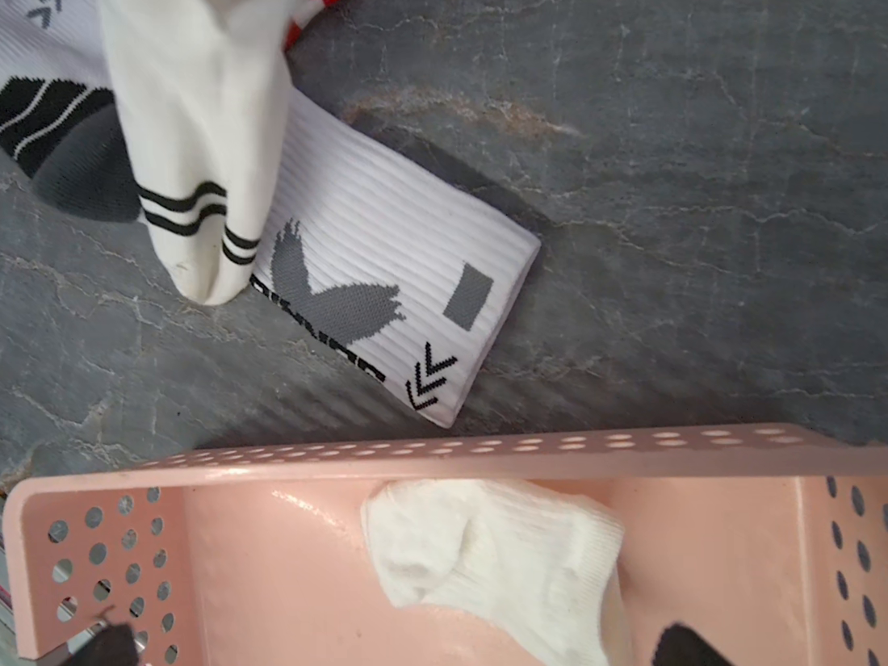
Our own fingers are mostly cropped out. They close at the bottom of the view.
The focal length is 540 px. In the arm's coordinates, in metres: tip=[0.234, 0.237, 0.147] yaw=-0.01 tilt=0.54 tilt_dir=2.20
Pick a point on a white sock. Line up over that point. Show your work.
White sock: pixel (501, 550)
Where the gripper would land: (490, 497)
Offset right in the image ≈ 0.003 m
Offset up in the image ≈ -0.020 m
Image right, in the arm's axes = (cos(yaw), sin(yaw)) = (cos(-0.01), sin(-0.01)) = (1.000, -0.010)
Image up, in the arm's axes = (-sin(yaw), cos(yaw)) = (0.010, 1.000)
Move = offset right · image right + offset up · image up = 0.003 · (1.000, -0.010) + (-0.020) · (0.010, 1.000) = (0.003, -0.020) m
Target = tip + move = (0.234, 0.237) + (0.003, -0.020) = (0.237, 0.217) m
Length of the move = √(0.003² + (-0.020)²) = 0.02022 m
Already lined up (within 0.02 m)? 0.02022 ≥ 0.02, so no
